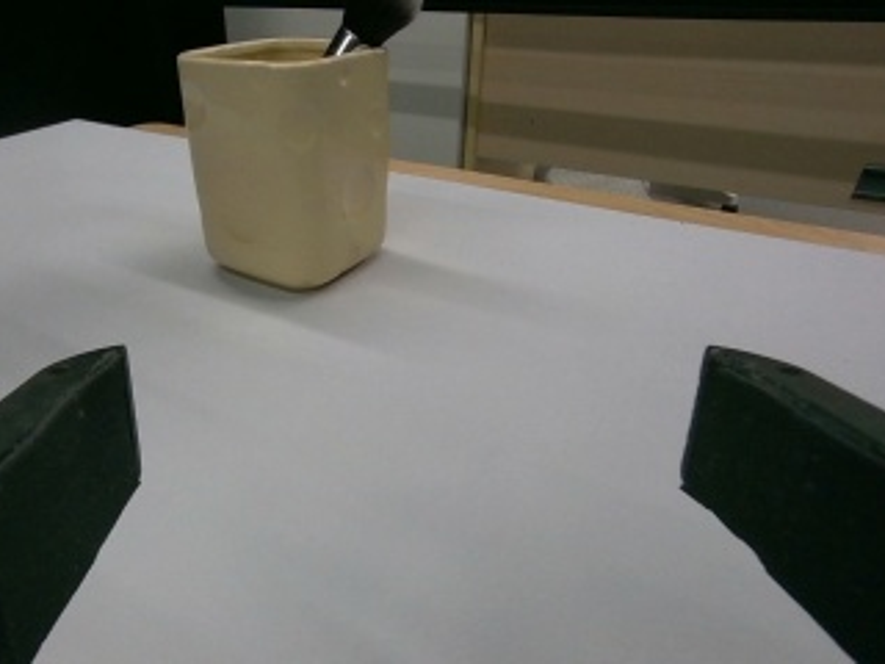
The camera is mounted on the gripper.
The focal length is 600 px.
How wide is the cup at x=289, y=159, so I know how far to open the claw? -> 0.097 m.
What is the distance between the camera and the cup at x=289, y=159? -> 0.265 m.
